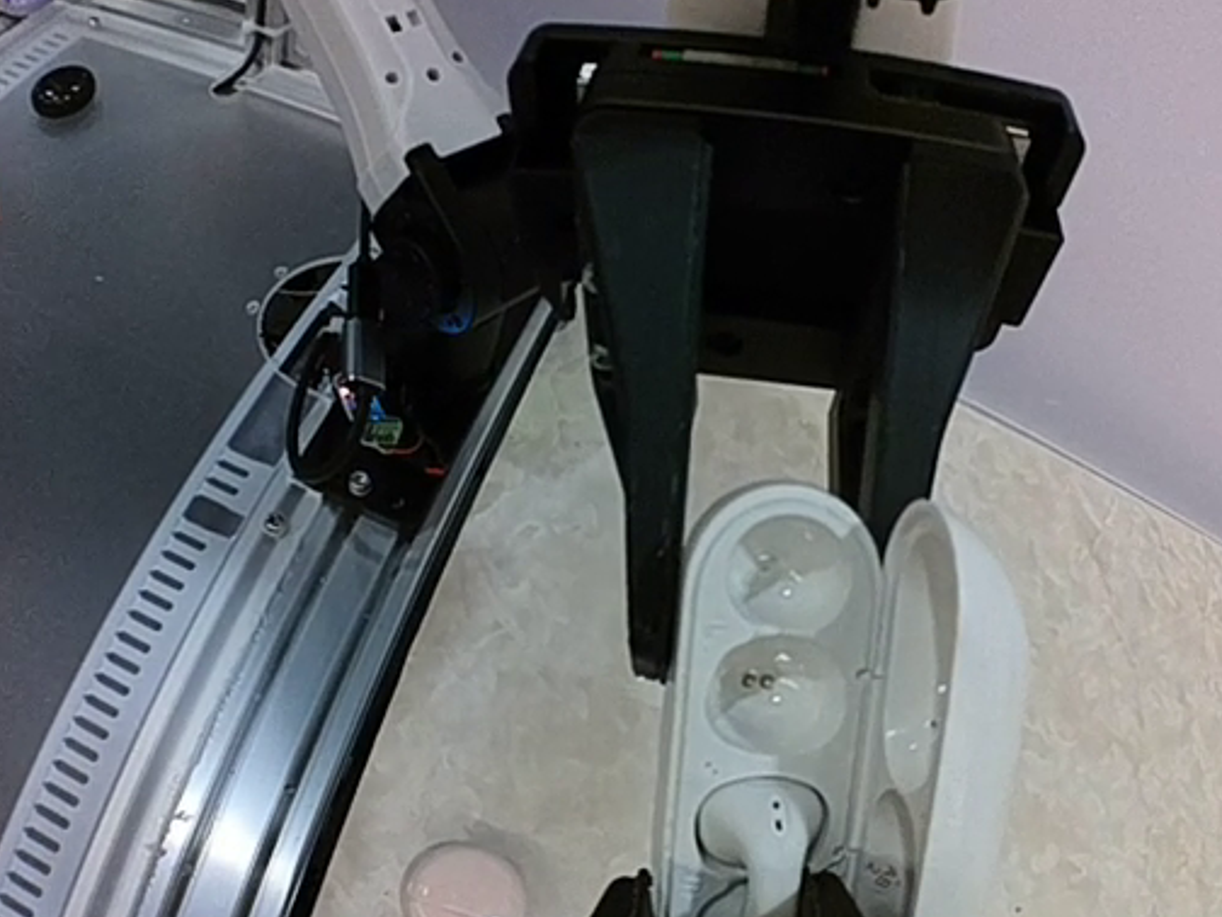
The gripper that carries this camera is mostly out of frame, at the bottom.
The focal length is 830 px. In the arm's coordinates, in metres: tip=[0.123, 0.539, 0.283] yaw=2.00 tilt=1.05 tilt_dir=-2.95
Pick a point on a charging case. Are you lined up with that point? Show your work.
Charging case: pixel (772, 682)
Going straight down, the gripper lands at: (724, 910)
Error right in the picture ≈ 0.001 m
Error up in the picture ≈ 0.027 m
Picture right, in the arm's axes = (cos(yaw), sin(yaw)) = (cos(2.00), sin(2.00)) = (-0.416, 0.909)
Picture up, in the arm's axes = (-sin(yaw), cos(yaw)) = (-0.909, -0.416)
Move = error right * picture right + error up * picture up = 0.001 * (-0.416, 0.909) + 0.027 * (-0.909, -0.416) = (-0.025, -0.010) m
Goal = tip + move = (0.123, 0.539) + (-0.025, -0.010) = (0.098, 0.529) m
Distance to move = sqrt((-0.025)^2 + (-0.010)^2) = 0.027 m
Lined up (within 0.02 m)? 0.027 >= 0.02, so no
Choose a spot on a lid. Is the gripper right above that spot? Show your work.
Lid: pixel (966, 682)
Going straight down, the gripper lands at: (724, 910)
Error right in the picture ≈ 0.011 m
Error up in the picture ≈ 0.019 m
Picture right, in the arm's axes = (cos(yaw), sin(yaw)) = (cos(2.00), sin(2.00)) = (-0.416, 0.909)
Picture up, in the arm's axes = (-sin(yaw), cos(yaw)) = (-0.909, -0.416)
Move = error right * picture right + error up * picture up = 0.011 * (-0.416, 0.909) + 0.019 * (-0.909, -0.416) = (-0.022, 0.002) m
Goal = tip + move = (0.123, 0.539) + (-0.022, 0.002) = (0.101, 0.541) m
Distance to move = sqrt((-0.022)^2 + 0.002^2) = 0.022 m
Lined up (within 0.02 m)? 0.022 >= 0.02, so no
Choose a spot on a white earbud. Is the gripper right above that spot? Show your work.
White earbud: pixel (760, 840)
Going straight down, the gripper lands at: (724, 910)
Error right in the picture ≈ 0.002 m
Error up in the picture ≈ 0.008 m
Picture right, in the arm's axes = (cos(yaw), sin(yaw)) = (cos(2.00), sin(2.00)) = (-0.416, 0.909)
Picture up, in the arm's axes = (-sin(yaw), cos(yaw)) = (-0.909, -0.416)
Move = error right * picture right + error up * picture up = 0.002 * (-0.416, 0.909) + 0.008 * (-0.909, -0.416) = (-0.008, -0.002) m
Goal = tip + move = (0.123, 0.539) + (-0.008, -0.002) = (0.115, 0.537) m
Distance to move = sqrt((-0.008)^2 + (-0.002)^2) = 0.008 m
Lined up (within 0.02 m)? 0.008 < 0.02, so yes
